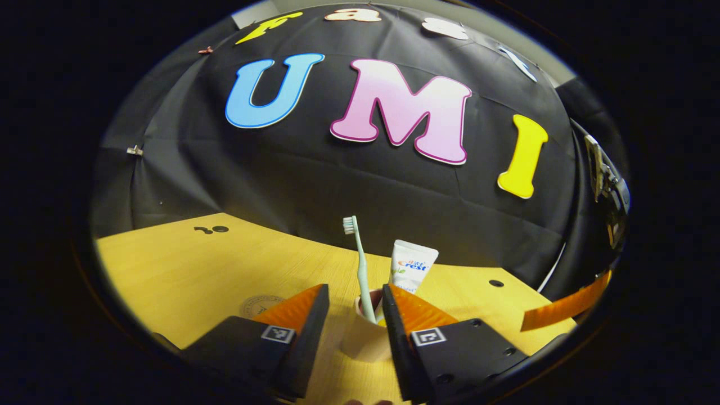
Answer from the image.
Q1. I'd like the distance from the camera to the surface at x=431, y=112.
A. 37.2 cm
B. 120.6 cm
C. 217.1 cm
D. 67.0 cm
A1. A

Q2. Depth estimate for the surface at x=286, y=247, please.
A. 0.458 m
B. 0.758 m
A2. A

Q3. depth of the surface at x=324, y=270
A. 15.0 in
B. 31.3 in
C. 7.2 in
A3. A

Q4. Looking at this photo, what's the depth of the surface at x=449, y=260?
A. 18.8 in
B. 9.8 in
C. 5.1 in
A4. A

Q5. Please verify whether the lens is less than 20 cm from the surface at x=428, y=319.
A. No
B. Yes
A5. B

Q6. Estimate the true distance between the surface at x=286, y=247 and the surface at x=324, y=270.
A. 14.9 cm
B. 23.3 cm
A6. A

